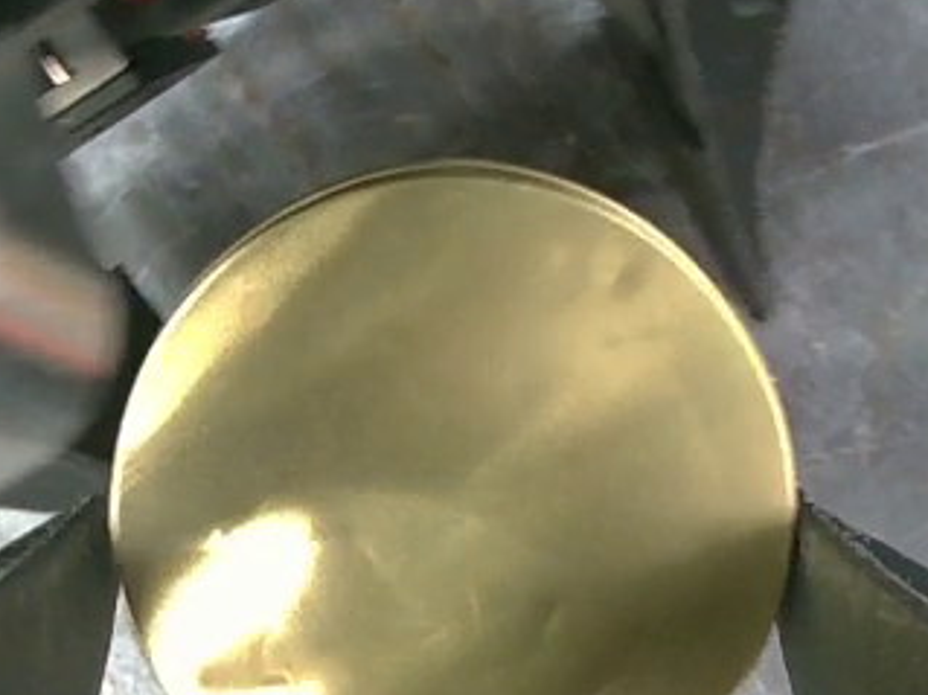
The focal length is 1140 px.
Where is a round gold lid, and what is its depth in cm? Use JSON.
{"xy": [455, 478], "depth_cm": 13.1}
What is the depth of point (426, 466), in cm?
13.1
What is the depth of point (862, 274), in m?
0.19
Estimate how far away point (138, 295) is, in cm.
19.5
